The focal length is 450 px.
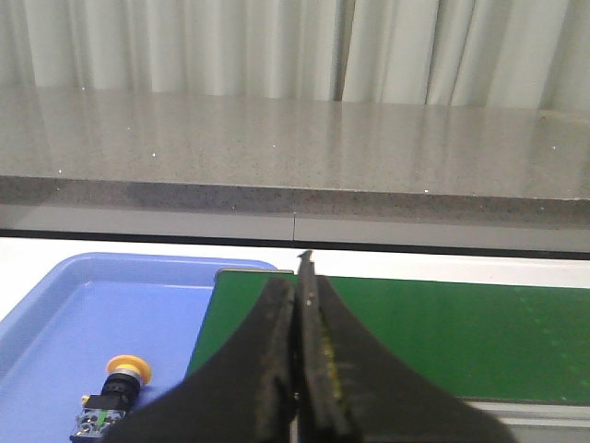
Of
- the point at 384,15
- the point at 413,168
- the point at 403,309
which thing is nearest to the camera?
the point at 403,309

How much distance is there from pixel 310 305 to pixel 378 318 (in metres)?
0.324

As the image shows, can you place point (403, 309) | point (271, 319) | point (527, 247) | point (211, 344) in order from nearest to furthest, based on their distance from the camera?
point (271, 319), point (211, 344), point (403, 309), point (527, 247)

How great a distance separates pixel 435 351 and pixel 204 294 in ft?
0.889

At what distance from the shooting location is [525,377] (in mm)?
347

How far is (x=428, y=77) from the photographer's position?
45.29 inches

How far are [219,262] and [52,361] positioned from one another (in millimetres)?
195

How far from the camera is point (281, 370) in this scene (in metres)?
0.080

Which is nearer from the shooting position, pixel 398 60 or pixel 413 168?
pixel 413 168

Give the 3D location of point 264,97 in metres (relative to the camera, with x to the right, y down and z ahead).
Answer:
(-0.081, -0.266, 1.161)

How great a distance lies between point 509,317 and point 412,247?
9.22 inches

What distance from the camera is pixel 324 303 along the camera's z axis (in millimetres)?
99

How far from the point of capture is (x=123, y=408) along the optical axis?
358 mm

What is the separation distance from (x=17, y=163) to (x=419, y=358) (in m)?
0.594

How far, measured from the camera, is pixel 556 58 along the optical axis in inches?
44.70

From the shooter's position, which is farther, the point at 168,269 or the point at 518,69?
the point at 518,69

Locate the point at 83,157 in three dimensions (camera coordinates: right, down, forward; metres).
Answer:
(-0.317, -0.065, 0.679)

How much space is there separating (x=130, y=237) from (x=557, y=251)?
60.1cm

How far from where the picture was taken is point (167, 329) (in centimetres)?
47.3

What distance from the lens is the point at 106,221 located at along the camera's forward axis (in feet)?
2.059

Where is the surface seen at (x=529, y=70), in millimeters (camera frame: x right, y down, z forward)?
(584, -325, 1139)

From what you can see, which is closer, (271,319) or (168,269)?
(271,319)

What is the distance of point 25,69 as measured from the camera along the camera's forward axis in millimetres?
1119
